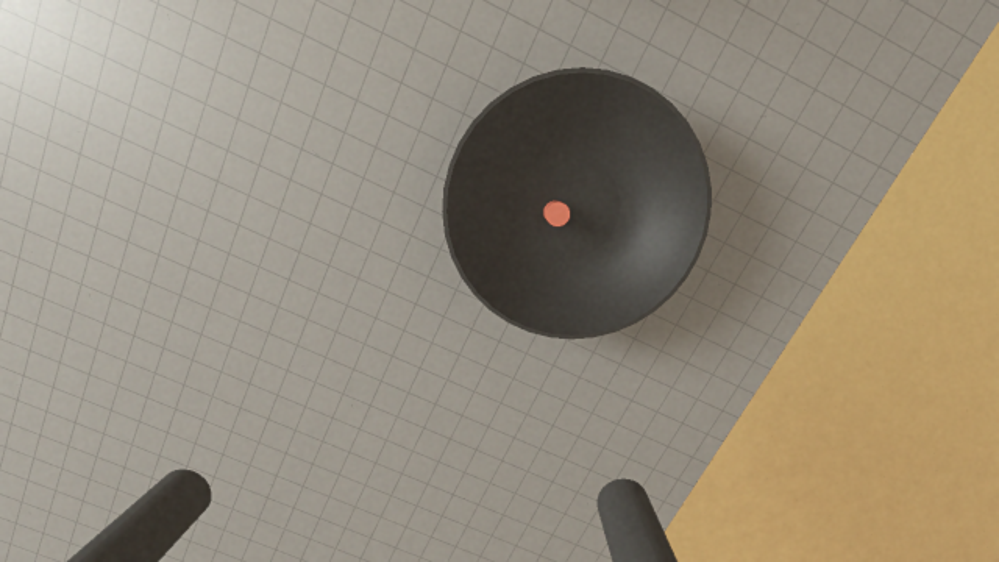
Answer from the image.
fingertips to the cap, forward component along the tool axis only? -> 229 mm
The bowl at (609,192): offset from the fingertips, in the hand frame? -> 103 mm to the right, 71 mm up, 247 mm forward
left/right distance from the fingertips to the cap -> 62 mm to the right
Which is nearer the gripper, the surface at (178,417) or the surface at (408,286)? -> The surface at (408,286)
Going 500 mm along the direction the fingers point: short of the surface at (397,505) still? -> No
